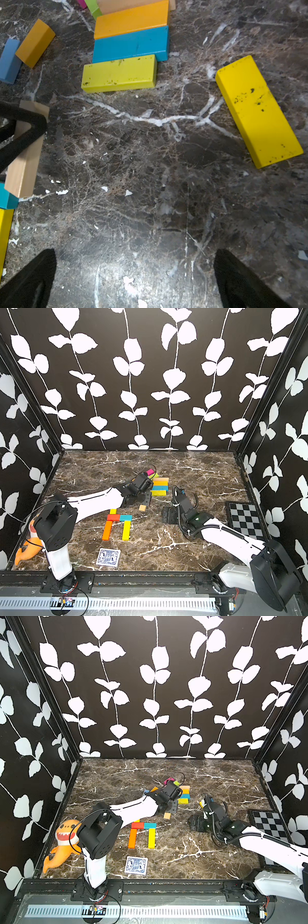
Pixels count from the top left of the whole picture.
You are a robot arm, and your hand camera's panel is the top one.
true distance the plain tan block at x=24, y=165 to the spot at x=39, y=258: 0.123 meters
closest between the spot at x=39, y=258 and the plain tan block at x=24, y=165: the spot at x=39, y=258
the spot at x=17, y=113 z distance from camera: 0.129 meters
